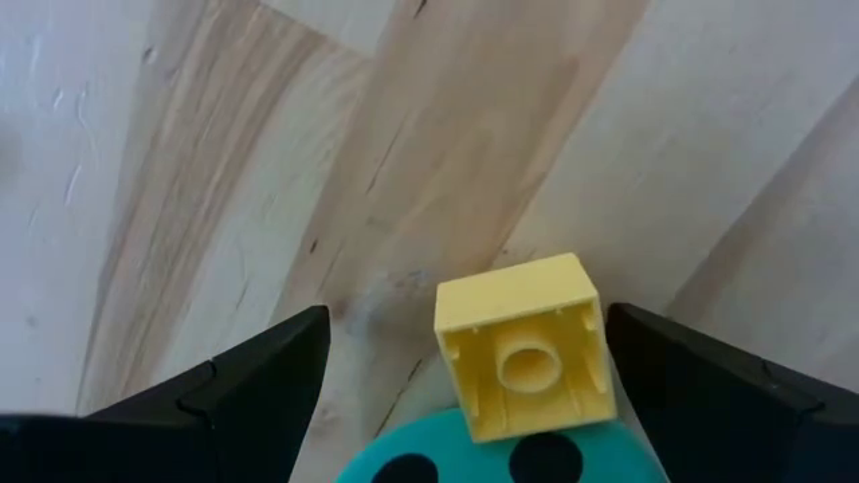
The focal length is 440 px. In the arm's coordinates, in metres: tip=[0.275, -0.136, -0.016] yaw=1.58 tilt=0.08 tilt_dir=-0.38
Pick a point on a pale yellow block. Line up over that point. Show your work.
Pale yellow block: at (526, 344)
Where the gripper would land: (473, 320)
Error right in the image ≈ 0.009 m
Error up in the image ≈ 0.012 m (measured parallel to the ground, though from here the point appears below the landing spot)
Image right, in the arm's axes = (cos(yaw), sin(yaw)) = (cos(1.58), sin(1.58)) = (-0.009, 1.000)
Image up, in the arm's axes = (-sin(yaw), cos(yaw)) = (-1.000, -0.009)
Move = error right · image right + error up · image up = 0.009 · (-0.009, 1.000) + 0.012 · (-1.000, -0.009) = (-0.012, 0.009) m
Goal = tip + move = (0.275, -0.136) + (-0.012, 0.009) = (0.263, -0.127) m
Distance to move = √((-0.012)² + 0.009²) = 0.015 m
Lined up before the move (within 0.02 m)? 0.015 < 0.02, so yes
